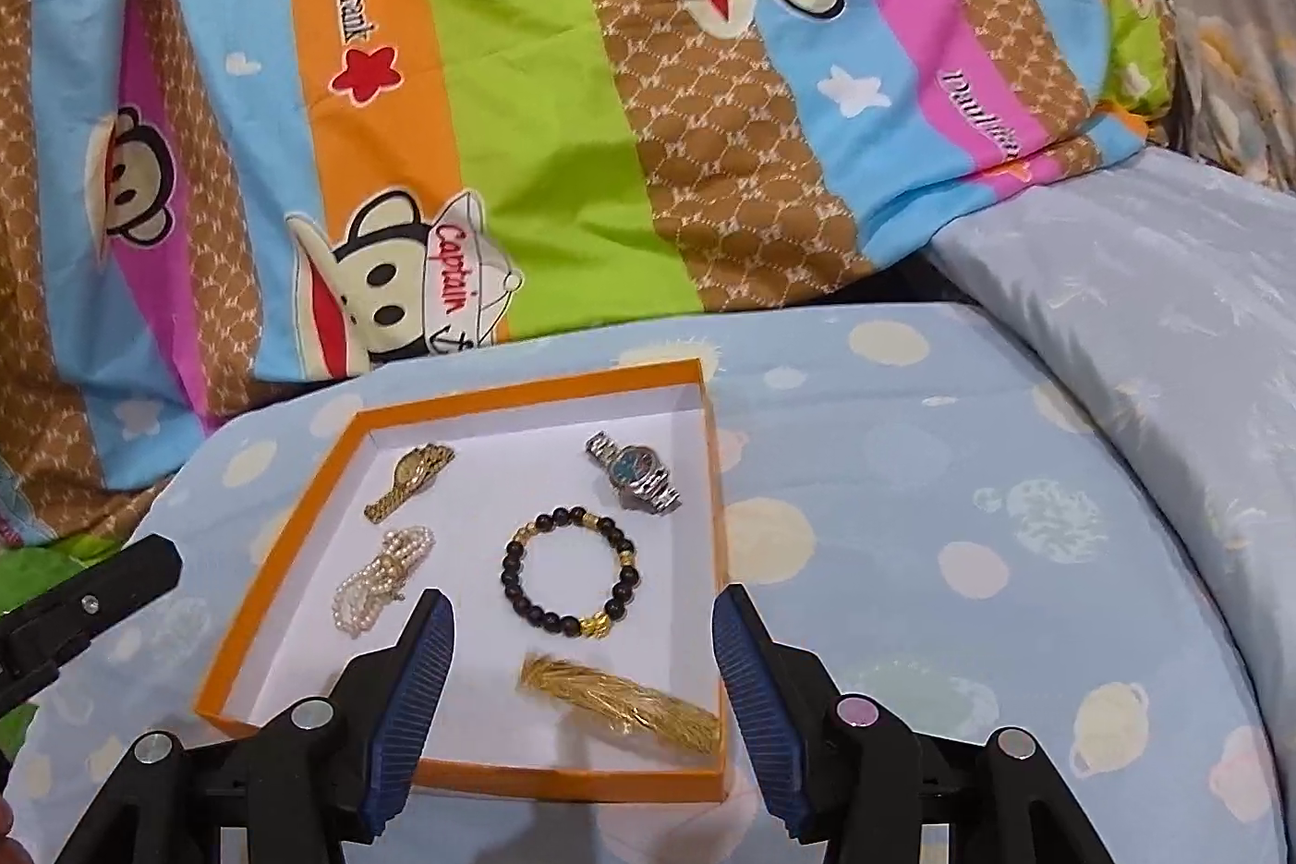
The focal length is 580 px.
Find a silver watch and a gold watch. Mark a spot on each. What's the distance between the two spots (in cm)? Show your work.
Silver watch: pixel (635, 473), depth ≈ 25.1 cm
Gold watch: pixel (410, 480), depth ≈ 30.4 cm
Difference across the image ≈ 11.7 cm
Depth difference = 30.4 − 25.1 = 5.3 cm
Straight-line distance = √(difference across the image² + depth difference²) = √(11.7² + 5.3²) = 12.8 cm
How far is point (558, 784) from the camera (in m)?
0.149
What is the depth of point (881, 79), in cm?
37.7
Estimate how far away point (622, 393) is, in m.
0.302
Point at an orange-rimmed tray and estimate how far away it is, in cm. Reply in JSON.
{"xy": [284, 570], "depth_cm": 25.6}
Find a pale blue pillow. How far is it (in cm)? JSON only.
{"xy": [902, 505], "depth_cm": 21.8}
